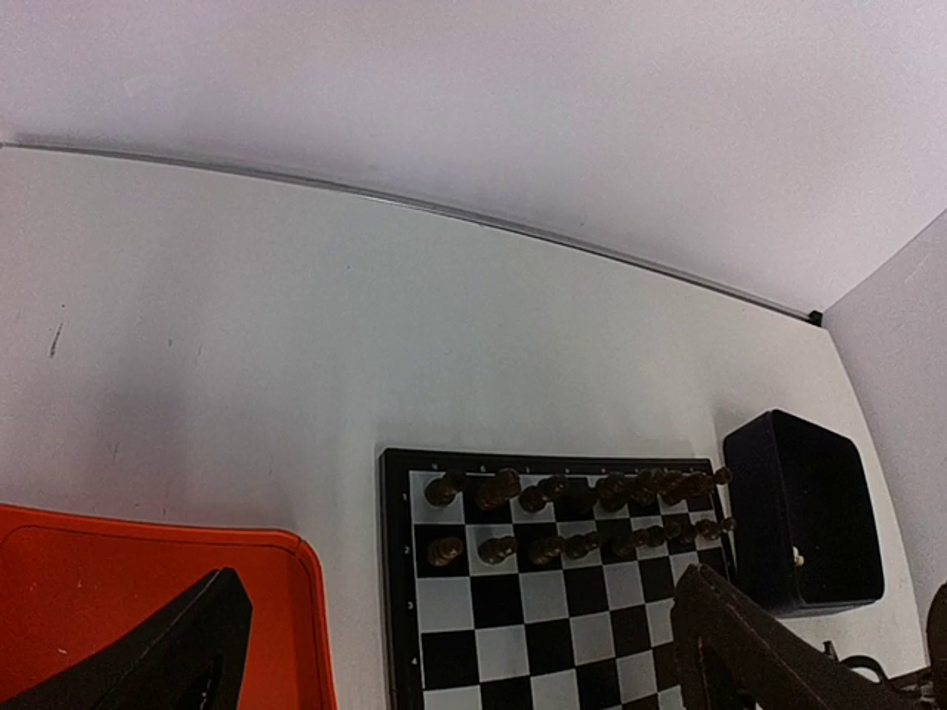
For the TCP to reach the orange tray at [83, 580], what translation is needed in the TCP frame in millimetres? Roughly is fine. Left: 200 mm, down: 109 mm, forward: 63 mm.
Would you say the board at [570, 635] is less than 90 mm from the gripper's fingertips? No.
